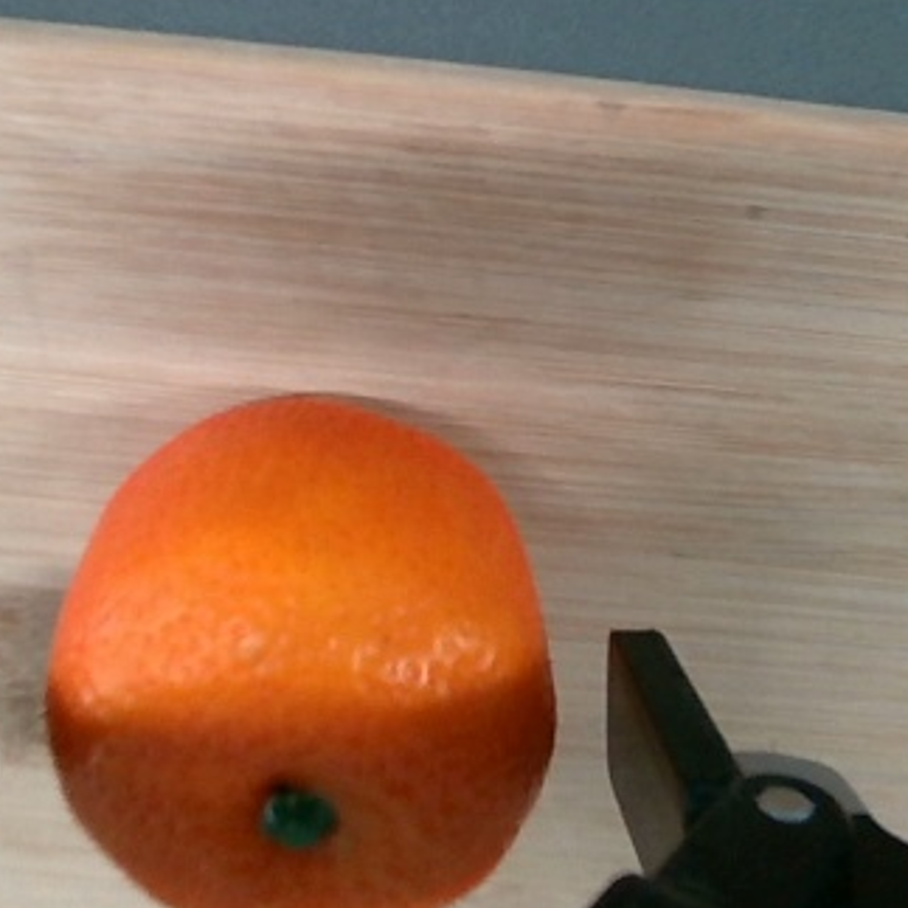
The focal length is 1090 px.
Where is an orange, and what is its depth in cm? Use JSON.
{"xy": [302, 704], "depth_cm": 12.7}
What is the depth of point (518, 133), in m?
0.16
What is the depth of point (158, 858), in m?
0.13
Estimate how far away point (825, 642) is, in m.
0.19
